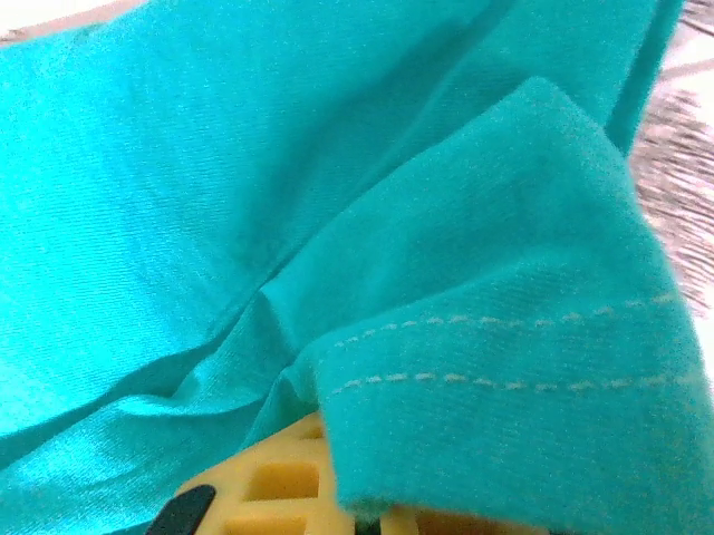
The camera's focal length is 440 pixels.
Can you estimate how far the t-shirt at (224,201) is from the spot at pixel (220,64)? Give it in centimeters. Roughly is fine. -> 3 cm
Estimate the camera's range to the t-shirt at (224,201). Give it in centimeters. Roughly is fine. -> 10 cm
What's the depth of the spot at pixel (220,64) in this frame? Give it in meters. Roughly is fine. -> 0.09 m
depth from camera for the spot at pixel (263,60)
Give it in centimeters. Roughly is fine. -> 9 cm
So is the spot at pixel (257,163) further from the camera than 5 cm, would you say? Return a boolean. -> true
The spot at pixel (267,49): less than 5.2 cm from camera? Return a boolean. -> false
